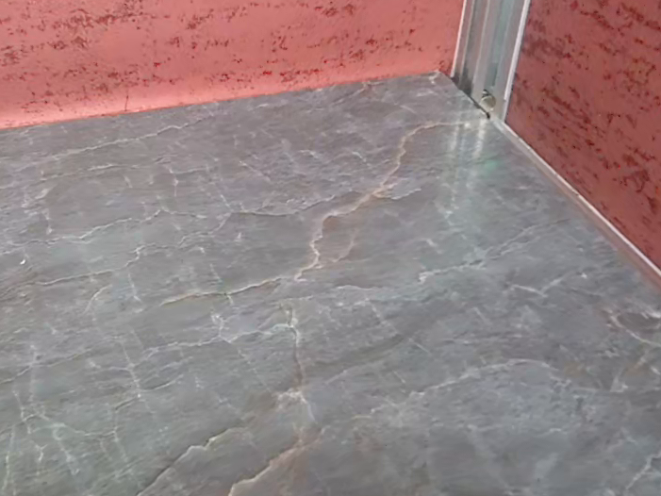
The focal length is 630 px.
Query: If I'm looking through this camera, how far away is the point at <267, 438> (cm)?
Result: 24.3
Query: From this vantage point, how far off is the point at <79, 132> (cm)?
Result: 40.0
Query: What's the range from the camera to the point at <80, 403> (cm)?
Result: 24.7
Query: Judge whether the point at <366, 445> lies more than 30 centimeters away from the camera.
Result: no
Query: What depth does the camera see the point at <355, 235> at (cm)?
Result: 33.8
